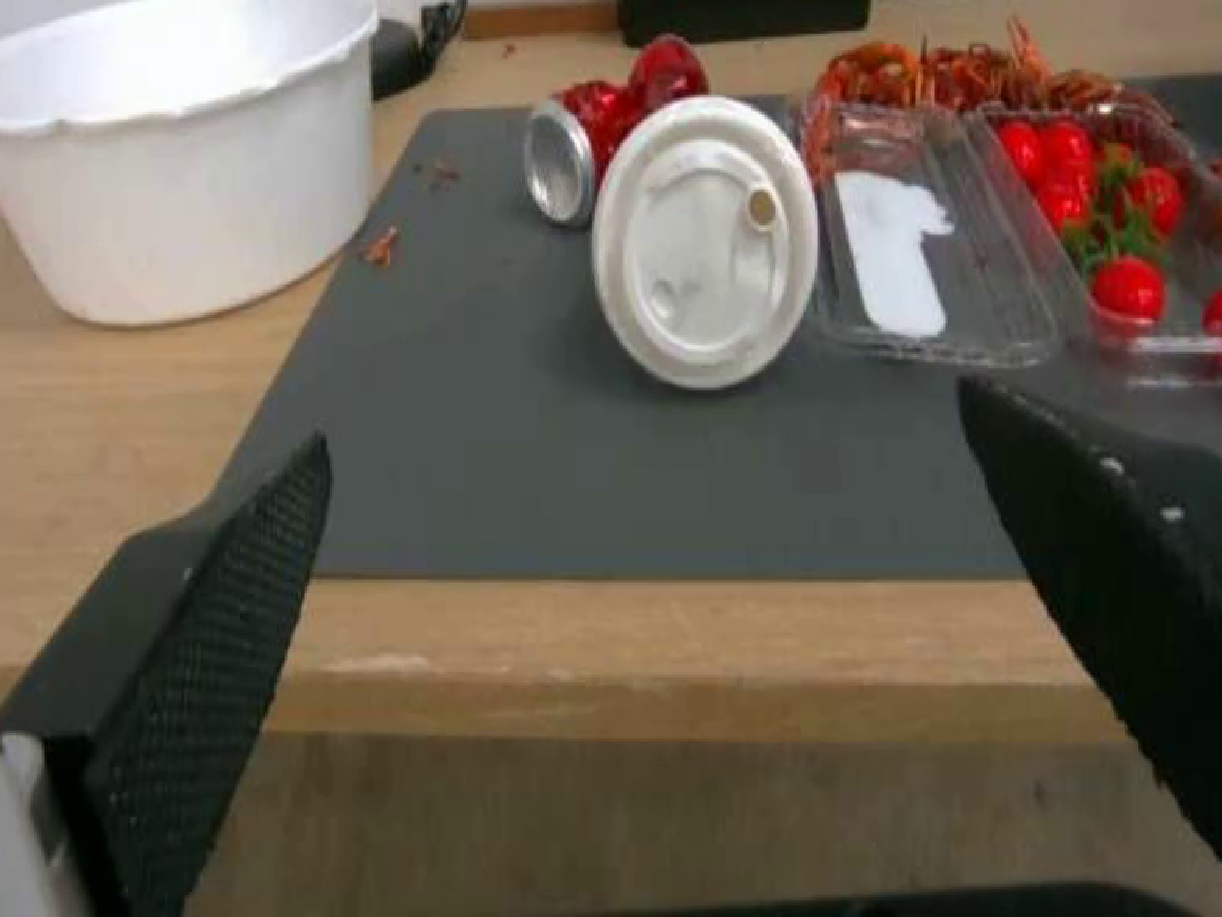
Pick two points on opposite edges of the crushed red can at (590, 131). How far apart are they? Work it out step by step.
Actual size ≈ 13.8 cm
Edge pixels: (532, 196), (677, 37)
Apparent size = sqrt((677 - 532)^2 + (196 - 37)^2) = 215 px
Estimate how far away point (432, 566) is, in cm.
26.8
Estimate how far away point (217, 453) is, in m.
0.324
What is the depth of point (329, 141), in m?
0.407
